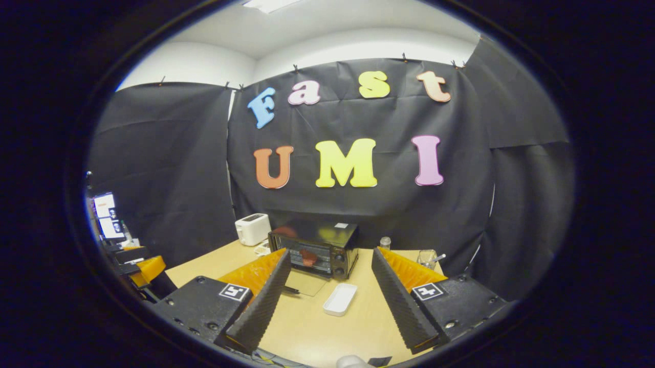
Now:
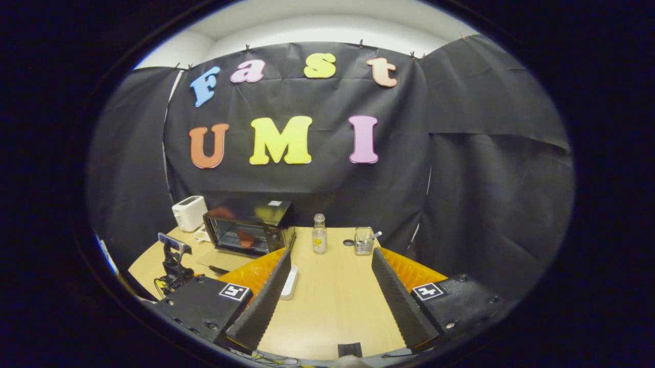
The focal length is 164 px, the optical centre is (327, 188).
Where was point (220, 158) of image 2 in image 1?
[286, 179]
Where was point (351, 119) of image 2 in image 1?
[414, 140]
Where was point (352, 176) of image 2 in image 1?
[418, 198]
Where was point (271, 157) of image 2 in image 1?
[337, 180]
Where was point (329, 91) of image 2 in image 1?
[388, 111]
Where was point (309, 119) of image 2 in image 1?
[372, 142]
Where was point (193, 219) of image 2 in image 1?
[255, 234]
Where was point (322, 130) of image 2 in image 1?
[386, 152]
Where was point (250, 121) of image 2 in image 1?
[314, 144]
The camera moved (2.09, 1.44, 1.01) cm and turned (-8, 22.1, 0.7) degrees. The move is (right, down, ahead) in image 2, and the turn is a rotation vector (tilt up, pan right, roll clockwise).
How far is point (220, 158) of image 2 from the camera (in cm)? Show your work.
Same point in image 1: (286, 179)
Lens distortion: too large to triangulate
Depth by eye ≈ 82.4 cm
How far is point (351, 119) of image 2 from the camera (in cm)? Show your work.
Same point in image 1: (414, 140)
Lens distortion: too large to triangulate
Depth by eye ≈ 80.4 cm
